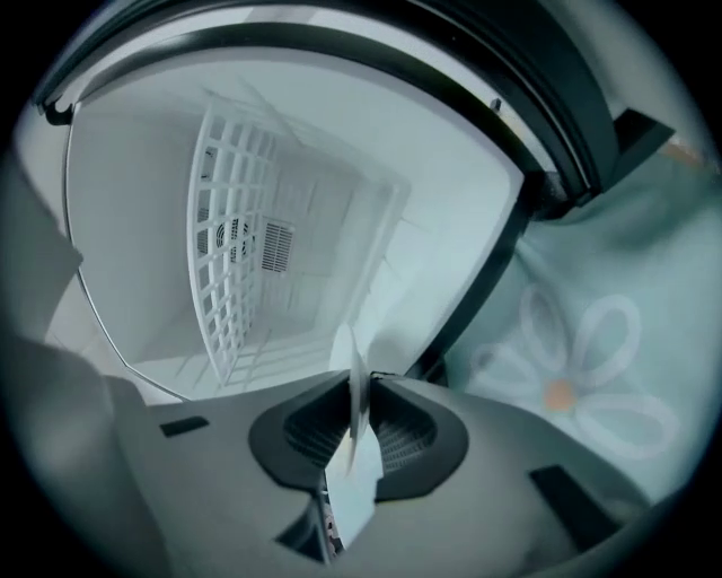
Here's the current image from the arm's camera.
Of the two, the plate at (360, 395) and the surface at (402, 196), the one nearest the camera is the plate at (360, 395).
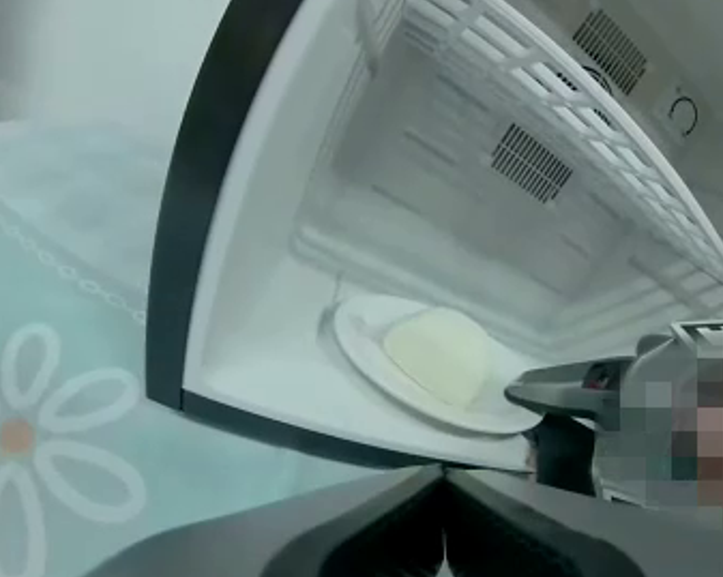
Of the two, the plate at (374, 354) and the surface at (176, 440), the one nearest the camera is the surface at (176, 440).
